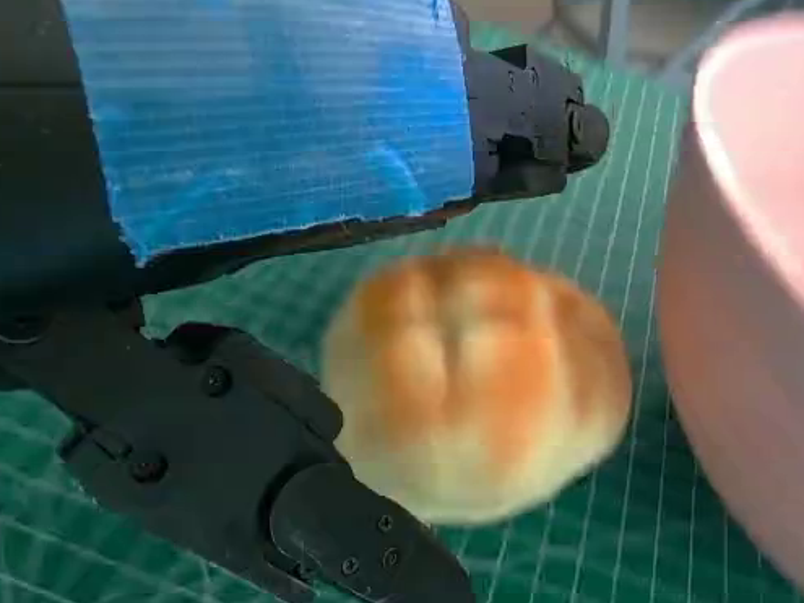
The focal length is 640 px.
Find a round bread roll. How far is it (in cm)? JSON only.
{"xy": [475, 381], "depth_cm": 13.5}
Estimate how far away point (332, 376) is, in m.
0.144
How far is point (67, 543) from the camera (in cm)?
13.5
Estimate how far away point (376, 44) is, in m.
0.069
